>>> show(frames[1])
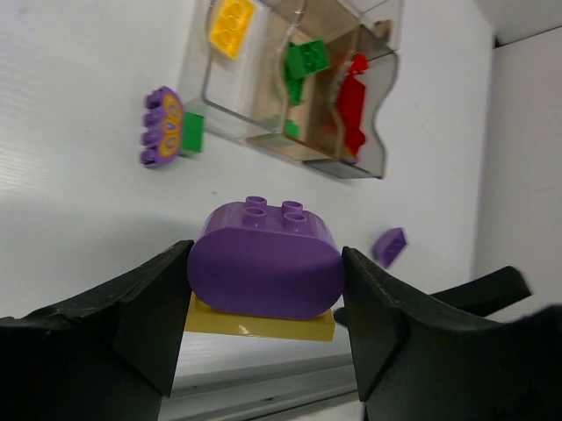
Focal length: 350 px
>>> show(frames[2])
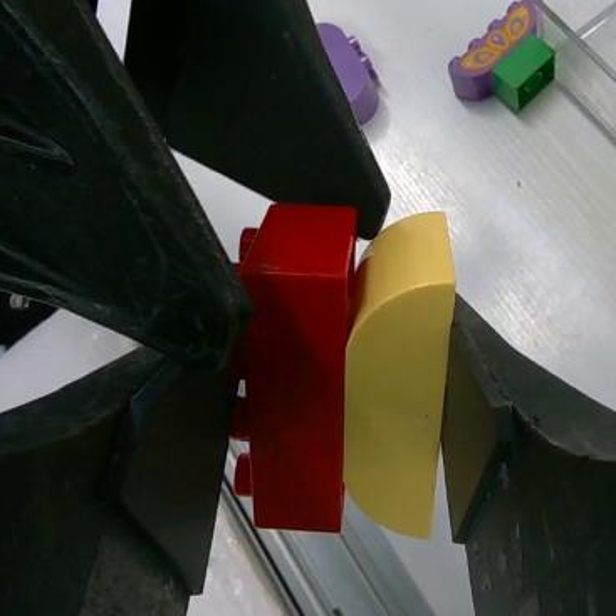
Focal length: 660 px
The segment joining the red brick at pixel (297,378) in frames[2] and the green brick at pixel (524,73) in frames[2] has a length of 11.2 inches.
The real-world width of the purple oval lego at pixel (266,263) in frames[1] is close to 2.3 inches.
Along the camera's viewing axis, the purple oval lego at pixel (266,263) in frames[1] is 5.1 inches out.
